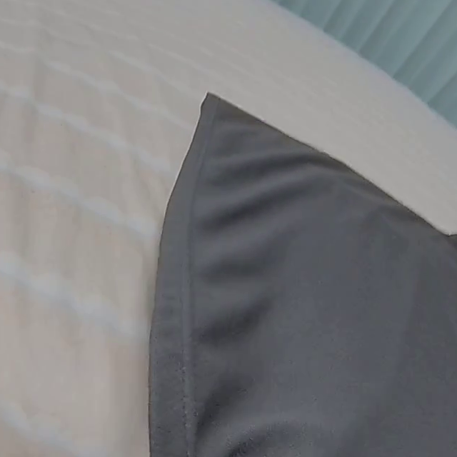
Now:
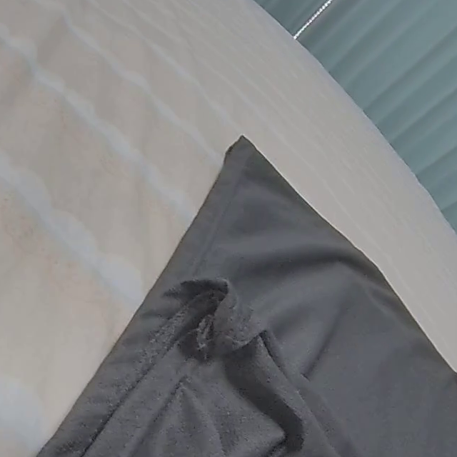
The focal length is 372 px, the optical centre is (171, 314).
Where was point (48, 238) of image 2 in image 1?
[90, 214]
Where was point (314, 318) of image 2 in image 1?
[289, 220]
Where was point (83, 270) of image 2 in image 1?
[117, 228]
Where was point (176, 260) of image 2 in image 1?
[173, 203]
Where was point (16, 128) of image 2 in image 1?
[43, 153]
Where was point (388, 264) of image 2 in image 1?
[361, 165]
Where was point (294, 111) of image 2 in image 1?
[247, 59]
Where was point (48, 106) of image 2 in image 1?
[57, 130]
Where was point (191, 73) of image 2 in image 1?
[148, 62]
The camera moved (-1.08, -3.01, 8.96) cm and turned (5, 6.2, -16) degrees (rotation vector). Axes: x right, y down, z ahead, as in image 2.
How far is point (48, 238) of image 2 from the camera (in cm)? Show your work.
Match in image 1: (90, 214)
Lens distortion: too large to triangulate
Depth ≈ 15.5 cm
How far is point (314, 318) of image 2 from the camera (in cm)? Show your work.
Match in image 1: (289, 220)
Lens distortion: too large to triangulate
Depth ≈ 23.4 cm
